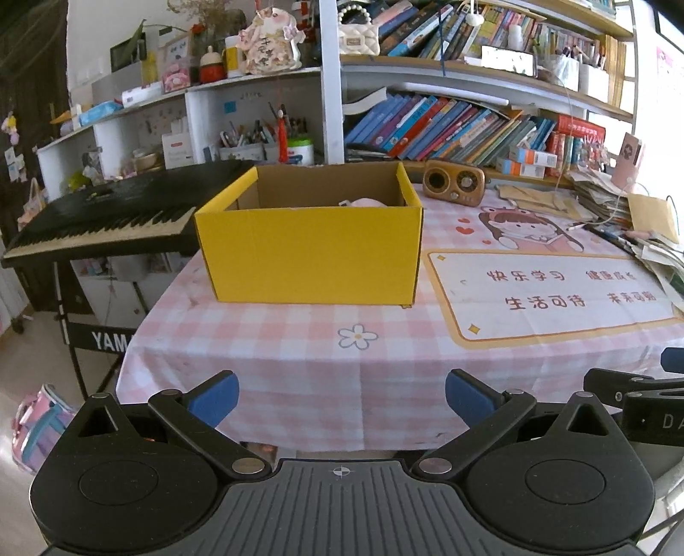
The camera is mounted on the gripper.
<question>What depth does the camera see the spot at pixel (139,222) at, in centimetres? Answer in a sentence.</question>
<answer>The camera sees the spot at pixel (139,222) at a depth of 59.0 cm.</answer>
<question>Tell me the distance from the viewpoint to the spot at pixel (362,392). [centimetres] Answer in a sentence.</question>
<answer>The range from the camera to the spot at pixel (362,392) is 31.6 cm.</answer>
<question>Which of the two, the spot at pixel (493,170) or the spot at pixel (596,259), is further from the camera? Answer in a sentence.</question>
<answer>Depth comparison of the spot at pixel (493,170) and the spot at pixel (596,259): the farther is the spot at pixel (493,170).</answer>
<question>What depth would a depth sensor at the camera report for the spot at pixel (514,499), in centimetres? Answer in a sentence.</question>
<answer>The spot at pixel (514,499) is at a depth of 4.5 cm.</answer>
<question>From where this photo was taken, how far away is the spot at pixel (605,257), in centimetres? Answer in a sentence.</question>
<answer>The spot at pixel (605,257) has a depth from the camera of 45.2 cm.</answer>
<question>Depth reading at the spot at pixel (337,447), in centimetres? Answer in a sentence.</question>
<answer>The spot at pixel (337,447) has a depth from the camera of 38.4 cm.</answer>
